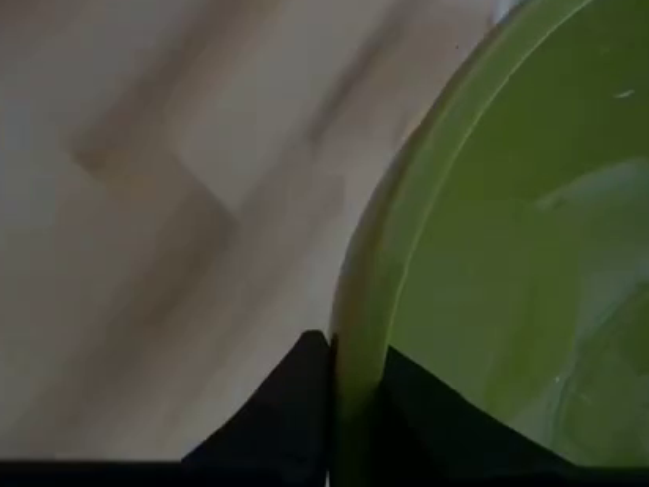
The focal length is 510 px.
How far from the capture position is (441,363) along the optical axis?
0.120 m

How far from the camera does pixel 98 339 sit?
0.173 m

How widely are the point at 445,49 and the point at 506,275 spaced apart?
7.99 inches

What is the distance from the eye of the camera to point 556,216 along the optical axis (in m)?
0.133

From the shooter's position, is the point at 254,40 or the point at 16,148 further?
the point at 254,40

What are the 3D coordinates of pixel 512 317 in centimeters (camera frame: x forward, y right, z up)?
(13.0, 4.6, -1.9)

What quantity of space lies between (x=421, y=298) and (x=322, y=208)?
0.422 ft

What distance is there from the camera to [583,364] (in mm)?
139

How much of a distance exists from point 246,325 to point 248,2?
0.132m

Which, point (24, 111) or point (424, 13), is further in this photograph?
point (424, 13)

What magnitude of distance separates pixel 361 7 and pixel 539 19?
170mm

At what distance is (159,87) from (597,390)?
0.169m

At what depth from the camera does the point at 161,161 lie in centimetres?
18.5

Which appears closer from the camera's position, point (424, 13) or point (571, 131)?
point (571, 131)

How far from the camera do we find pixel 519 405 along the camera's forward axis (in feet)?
0.431

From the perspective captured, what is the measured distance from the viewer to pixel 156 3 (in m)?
0.181

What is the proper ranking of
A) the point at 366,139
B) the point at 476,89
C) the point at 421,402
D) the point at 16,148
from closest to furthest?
1. the point at 421,402
2. the point at 476,89
3. the point at 16,148
4. the point at 366,139

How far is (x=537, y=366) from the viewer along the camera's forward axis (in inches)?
5.27

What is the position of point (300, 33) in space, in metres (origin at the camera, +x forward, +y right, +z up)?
(0.225, -0.011, 0.091)

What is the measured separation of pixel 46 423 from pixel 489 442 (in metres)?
0.156

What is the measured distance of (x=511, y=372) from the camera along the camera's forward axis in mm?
130

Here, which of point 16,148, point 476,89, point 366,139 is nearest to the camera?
point 476,89

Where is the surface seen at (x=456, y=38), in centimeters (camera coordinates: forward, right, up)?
(29.9, 7.4, 11.6)
